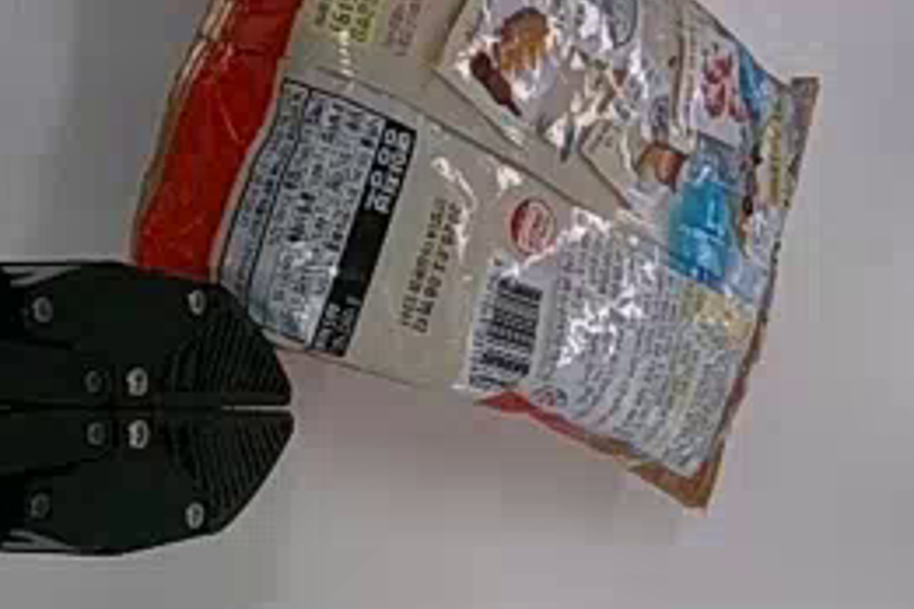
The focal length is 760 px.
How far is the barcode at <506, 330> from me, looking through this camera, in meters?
0.210m.
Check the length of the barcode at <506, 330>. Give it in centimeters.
3.1cm.
